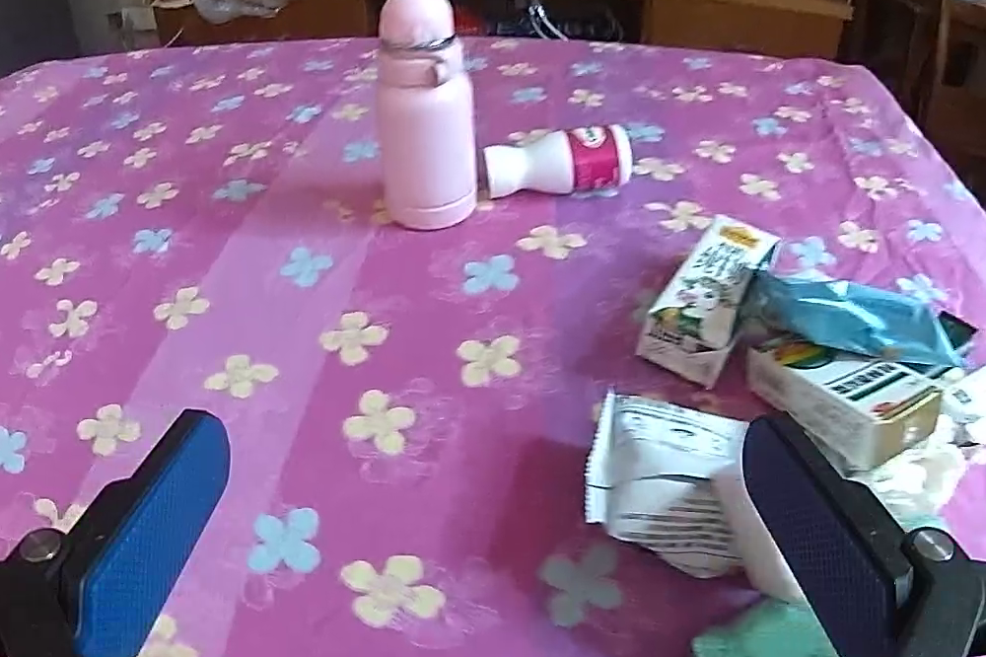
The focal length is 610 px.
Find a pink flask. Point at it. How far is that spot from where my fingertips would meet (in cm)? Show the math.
Where the fingertips would meet: pixel (480, 400), depth ≈ 13.1 cm
Pink flask: pixel (425, 88), depth ≈ 37.5 cm
Ahead = object depth - fingertip depth = 37.5 - 13.1 = 24.4 cm
Right of the fingertips ≈ -3.5 cm
Down from the fingertips ≈ -13.2 cm
Distance = √(ahead² + right² + down²) = √(24.4² + (-3.5)² + (-13.2)²) = 28.0 cm
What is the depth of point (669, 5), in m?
1.332
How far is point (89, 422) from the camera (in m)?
0.293
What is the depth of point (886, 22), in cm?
132.0
